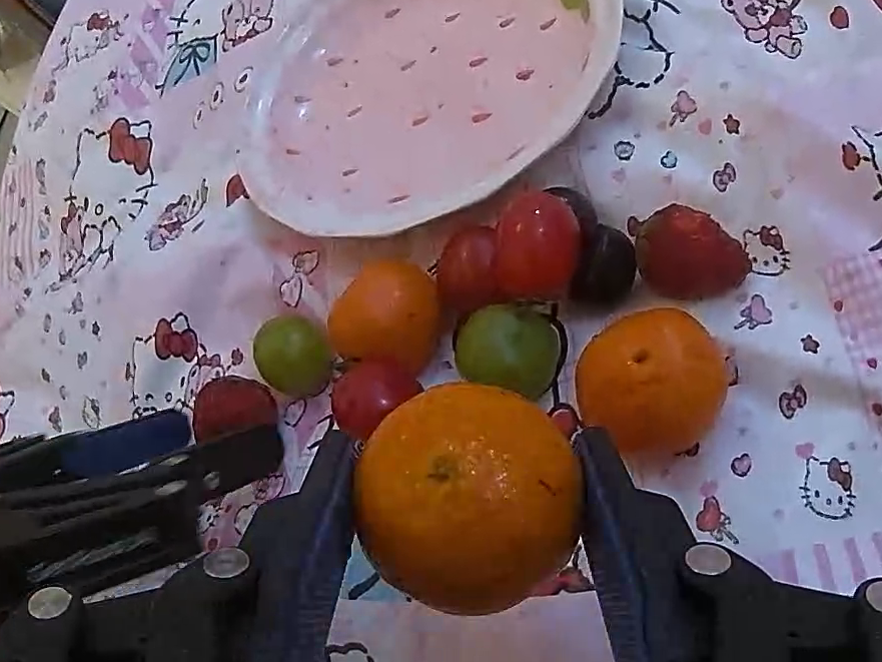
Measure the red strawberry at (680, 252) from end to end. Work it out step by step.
True size ≈ 3.4 cm
Edge pixels: (645, 220), (725, 292)
Size in pixels = √((725 − 645)² + (292 − 220)²) = 108 px
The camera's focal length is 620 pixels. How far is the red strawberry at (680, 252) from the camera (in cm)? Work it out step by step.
Depth = focal length × true size / size in pixels = 620 × 3.4 / 108 = 19.5 cm
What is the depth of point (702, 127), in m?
0.20
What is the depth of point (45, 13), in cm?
47.5
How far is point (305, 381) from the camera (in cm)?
23.7
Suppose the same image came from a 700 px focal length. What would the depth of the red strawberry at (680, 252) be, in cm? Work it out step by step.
Depth = focal length × true size / size in pixels = 700 × 3.4 / 108 = 22.0 cm
